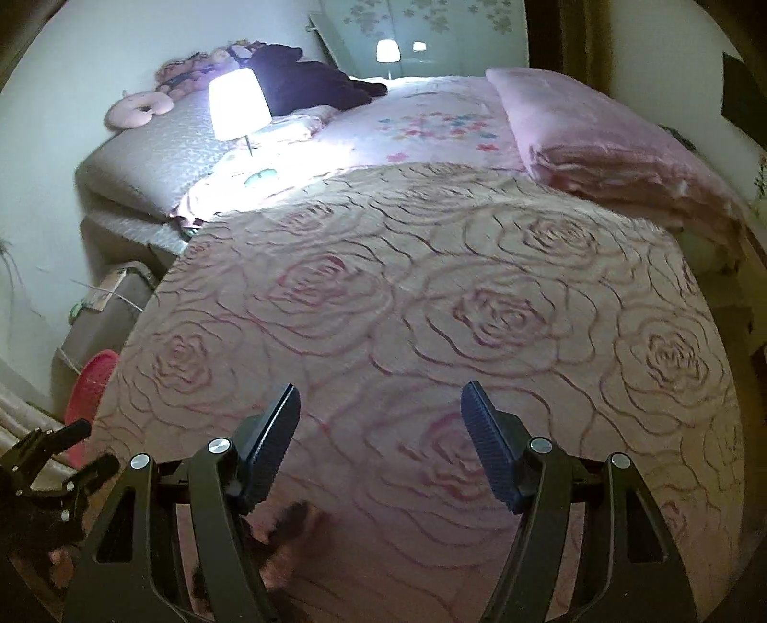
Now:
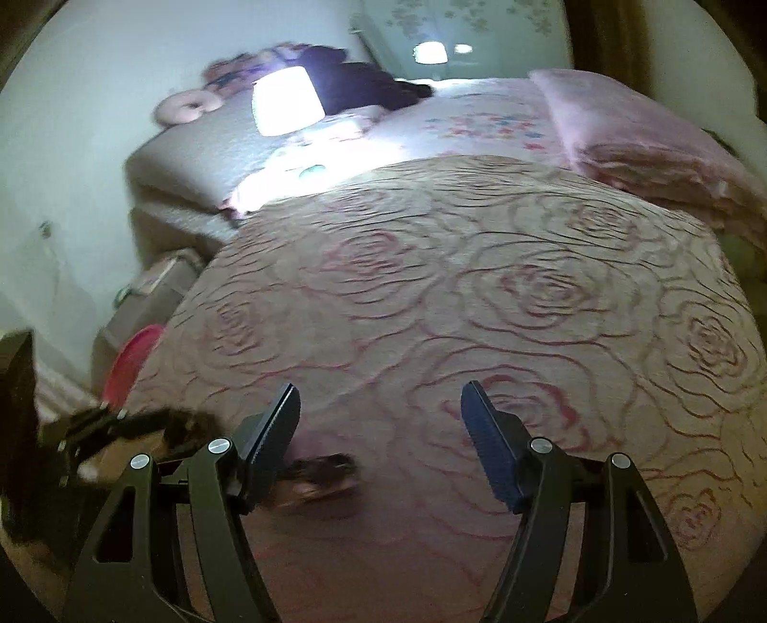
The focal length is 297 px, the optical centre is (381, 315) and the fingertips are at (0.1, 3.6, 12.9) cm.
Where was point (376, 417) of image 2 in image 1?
[334, 460]
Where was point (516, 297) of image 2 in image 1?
[470, 326]
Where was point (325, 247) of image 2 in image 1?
[272, 272]
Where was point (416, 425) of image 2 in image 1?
[375, 467]
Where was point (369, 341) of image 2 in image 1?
[320, 380]
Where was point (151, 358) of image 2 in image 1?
[108, 393]
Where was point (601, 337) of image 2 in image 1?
[558, 365]
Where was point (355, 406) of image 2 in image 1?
[313, 449]
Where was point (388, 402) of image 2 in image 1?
[345, 444]
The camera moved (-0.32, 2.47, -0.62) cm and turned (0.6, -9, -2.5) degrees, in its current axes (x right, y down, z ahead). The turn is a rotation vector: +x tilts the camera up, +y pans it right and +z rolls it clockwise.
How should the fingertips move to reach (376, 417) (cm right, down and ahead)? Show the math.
Match in image 1: (334, 460)
Lens distortion: too large to triangulate
Depth: about 15.8 cm
Right of the camera: about -0.3 cm
Down from the camera: about 5.7 cm
Offset = (right, down, depth) - fingertips = (-0.3, 5.7, 15.8) - (0.1, 3.6, 12.9) = (-0.4, 2.1, 2.9) cm
Between the fingers? no
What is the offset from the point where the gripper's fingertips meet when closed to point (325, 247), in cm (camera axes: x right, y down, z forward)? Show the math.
Match in image 1: (272, 272)
Lens distortion: small
Without the rotation = (272, 272) rotated by (-0.6, 9, 2.5) degrees = (324, 273)
Shift in y = 273 - 247 = 26 px
Pixels from centre = 273 - 315 = -42 px
Depth = (focal length * move down - pixels from centre * move ahead) / shift = (297 * 2.47 - (-42) * (-0.62)) / 26 = (733.59 - 26.04) / 26 = 707.55 / 26 = 27.2 cm
Right of the camera: about -5.2 cm
Down from the camera: about -6.5 cm
Offset = (right, down, depth) - fingertips = (-5.2, -6.5, 27.2) - (0.1, 3.6, 12.9) = (-5.3, -10.1, 14.3) cm
Between the fingers? no
